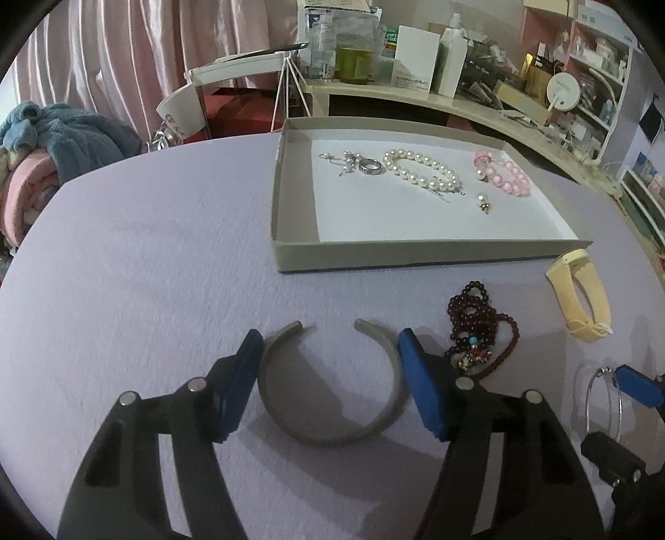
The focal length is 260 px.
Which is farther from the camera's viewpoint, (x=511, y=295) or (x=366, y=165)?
(x=366, y=165)

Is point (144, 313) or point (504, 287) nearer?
point (144, 313)

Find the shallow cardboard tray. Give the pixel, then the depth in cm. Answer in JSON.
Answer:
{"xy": [287, 254], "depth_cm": 13.3}

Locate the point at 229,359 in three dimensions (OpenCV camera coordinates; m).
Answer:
(-0.039, 0.033, 0.088)

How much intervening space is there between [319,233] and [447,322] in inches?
3.90

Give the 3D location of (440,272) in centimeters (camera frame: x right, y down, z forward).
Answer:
(7.1, 0.1, 15.5)

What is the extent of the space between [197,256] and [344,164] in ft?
0.509

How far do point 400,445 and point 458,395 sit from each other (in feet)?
0.174

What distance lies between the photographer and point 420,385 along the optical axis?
81 mm

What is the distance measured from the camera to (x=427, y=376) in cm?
7.7

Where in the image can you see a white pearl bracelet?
[420, 168]

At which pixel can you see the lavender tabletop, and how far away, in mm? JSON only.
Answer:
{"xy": [146, 258], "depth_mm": 154}

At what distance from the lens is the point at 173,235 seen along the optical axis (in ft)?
0.552

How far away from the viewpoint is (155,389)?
0.336 feet

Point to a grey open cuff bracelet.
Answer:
[333, 391]

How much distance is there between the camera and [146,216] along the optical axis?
7.15 inches

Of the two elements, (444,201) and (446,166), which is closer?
(444,201)

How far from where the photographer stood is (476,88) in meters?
0.568

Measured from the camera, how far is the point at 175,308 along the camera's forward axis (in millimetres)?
133

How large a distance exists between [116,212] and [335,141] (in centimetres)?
25.0

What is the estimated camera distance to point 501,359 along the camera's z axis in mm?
118
